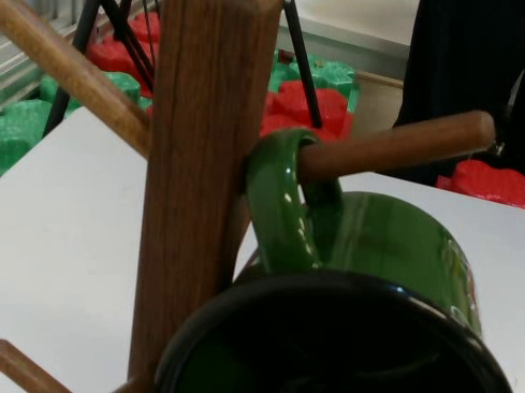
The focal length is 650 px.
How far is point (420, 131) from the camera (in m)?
0.148
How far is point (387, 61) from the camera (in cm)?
127.7
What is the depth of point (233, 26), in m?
0.138
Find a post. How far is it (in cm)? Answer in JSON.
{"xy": [218, 26], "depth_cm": 13.8}
